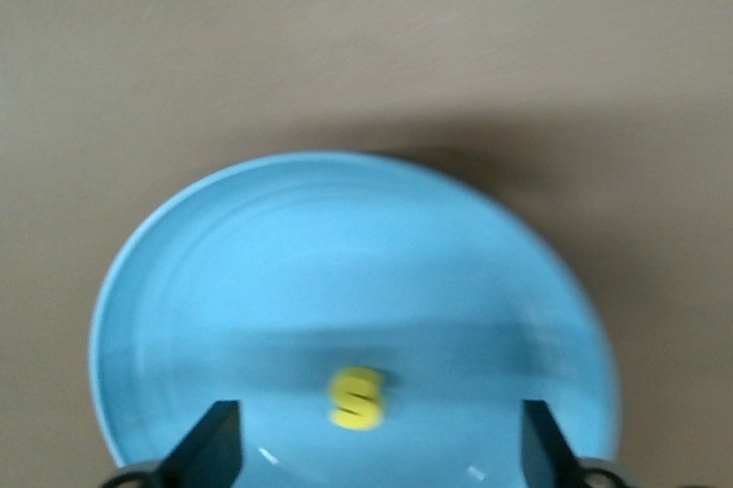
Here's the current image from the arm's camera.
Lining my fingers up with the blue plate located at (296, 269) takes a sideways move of 0.035 metres to the left.
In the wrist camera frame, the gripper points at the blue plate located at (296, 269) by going up.
